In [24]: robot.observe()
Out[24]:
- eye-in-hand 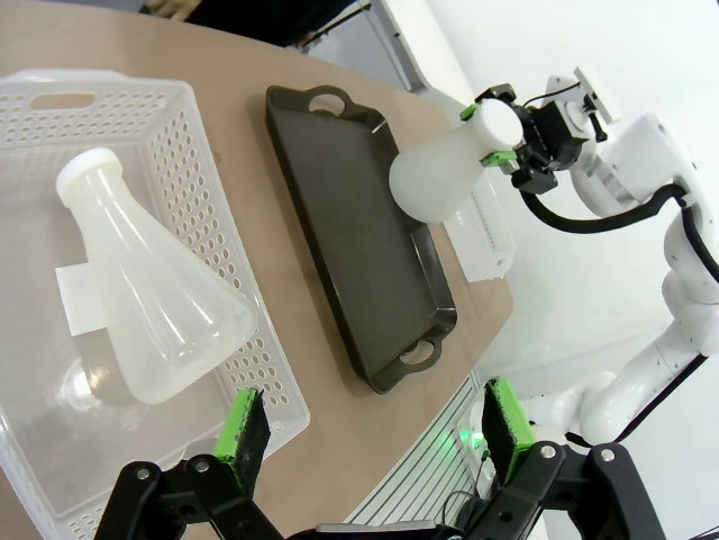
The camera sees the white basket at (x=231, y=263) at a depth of 0.292 metres.
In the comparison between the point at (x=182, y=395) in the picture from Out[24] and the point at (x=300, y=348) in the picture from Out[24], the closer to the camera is the point at (x=182, y=395) in the picture from Out[24].
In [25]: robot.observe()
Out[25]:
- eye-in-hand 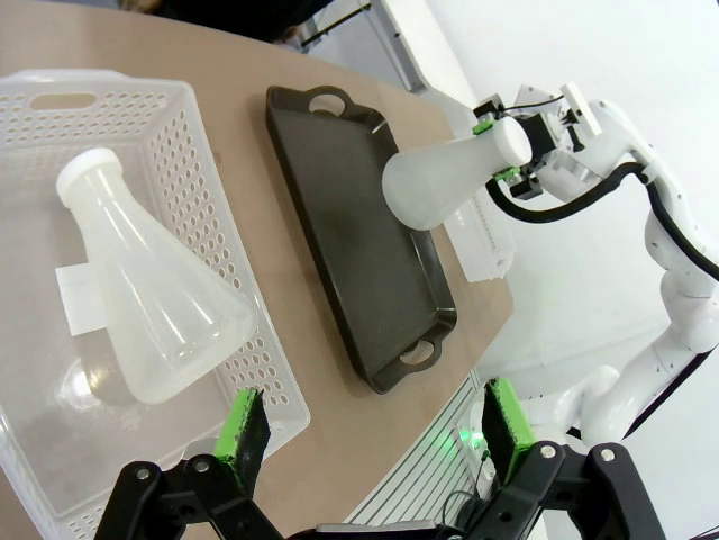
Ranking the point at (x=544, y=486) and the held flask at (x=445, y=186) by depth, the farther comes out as the held flask at (x=445, y=186).
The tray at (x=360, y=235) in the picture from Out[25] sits 0.544 metres from the camera.
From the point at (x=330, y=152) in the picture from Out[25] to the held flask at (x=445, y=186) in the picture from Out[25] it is 0.181 metres.
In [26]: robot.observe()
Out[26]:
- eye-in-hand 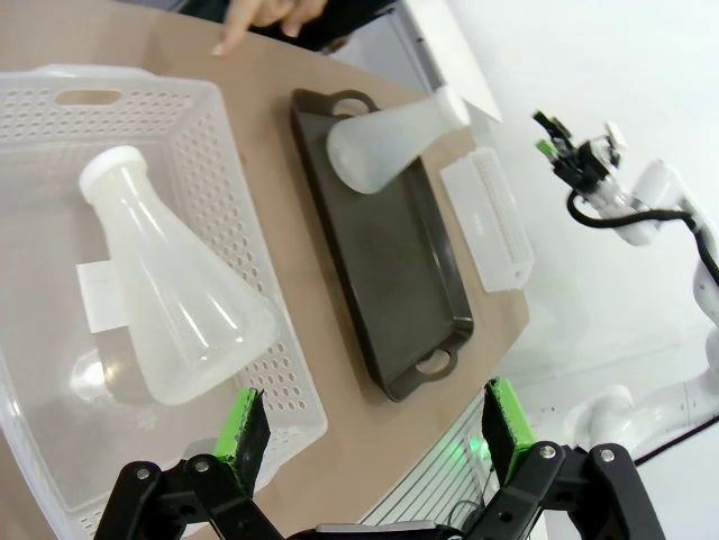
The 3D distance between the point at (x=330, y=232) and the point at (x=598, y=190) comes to 0.549 metres.
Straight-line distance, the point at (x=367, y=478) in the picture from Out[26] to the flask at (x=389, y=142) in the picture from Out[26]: 0.389 metres.
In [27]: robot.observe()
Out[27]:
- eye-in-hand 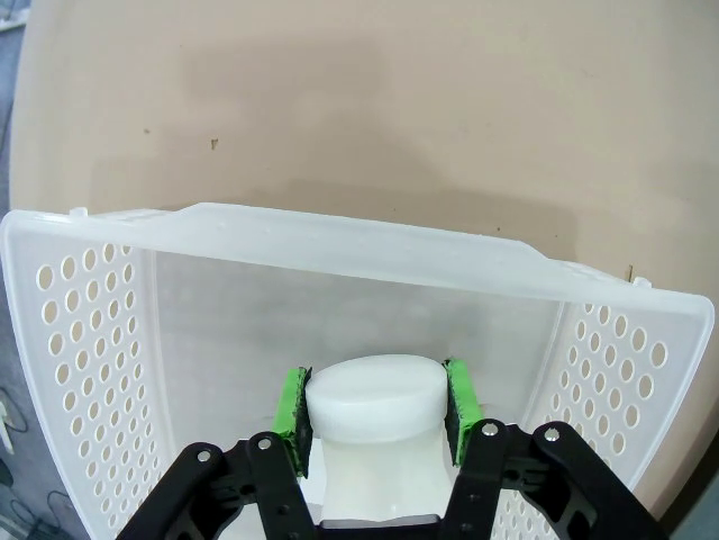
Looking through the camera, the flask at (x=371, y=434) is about 0.127 metres away.
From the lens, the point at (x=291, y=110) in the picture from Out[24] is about 0.494 metres away.
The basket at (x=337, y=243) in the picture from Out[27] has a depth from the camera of 0.083 metres.
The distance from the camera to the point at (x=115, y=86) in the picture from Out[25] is 0.232 metres.
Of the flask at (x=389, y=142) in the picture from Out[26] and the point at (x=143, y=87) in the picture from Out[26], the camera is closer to the point at (x=143, y=87) in the picture from Out[26].
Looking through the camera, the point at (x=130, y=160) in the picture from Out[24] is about 0.306 metres away.
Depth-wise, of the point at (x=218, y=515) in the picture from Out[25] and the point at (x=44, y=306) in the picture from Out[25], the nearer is the point at (x=218, y=515) in the picture from Out[25].
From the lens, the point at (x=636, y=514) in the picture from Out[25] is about 0.073 metres away.
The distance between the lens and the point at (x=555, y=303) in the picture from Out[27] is 0.164 metres.
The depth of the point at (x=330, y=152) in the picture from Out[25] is 0.543 metres.
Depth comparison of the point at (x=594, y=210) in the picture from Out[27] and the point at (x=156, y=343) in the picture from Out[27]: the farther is the point at (x=156, y=343) in the picture from Out[27].
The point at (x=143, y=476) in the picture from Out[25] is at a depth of 0.096 metres.
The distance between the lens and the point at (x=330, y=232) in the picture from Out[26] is 0.450 metres.
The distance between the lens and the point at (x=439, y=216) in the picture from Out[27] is 0.155 metres.
